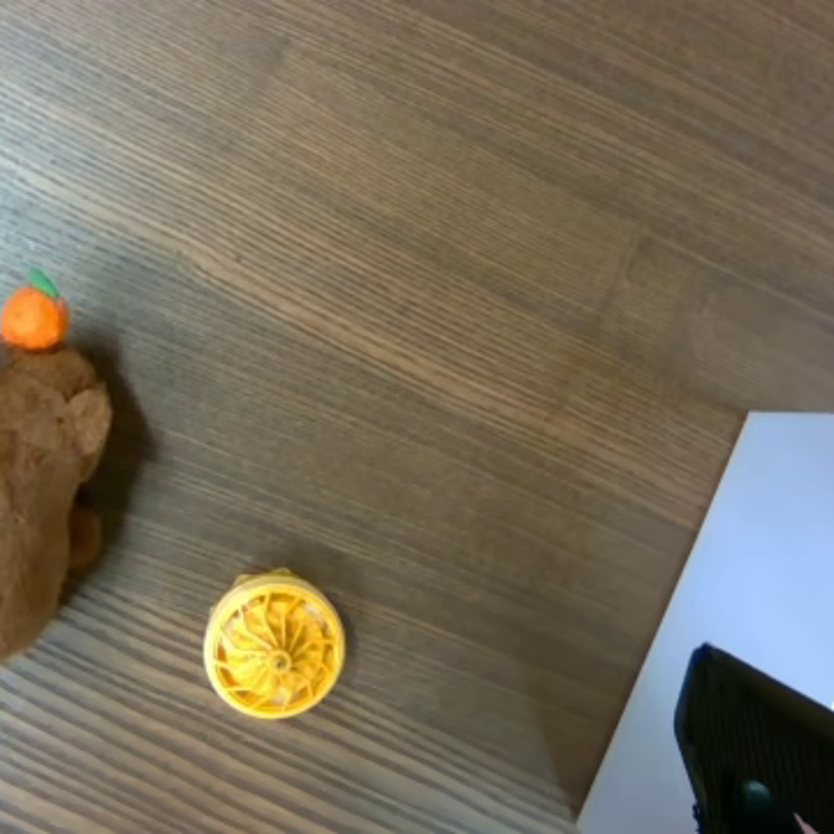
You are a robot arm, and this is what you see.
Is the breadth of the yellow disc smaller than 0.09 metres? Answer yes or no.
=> Yes.
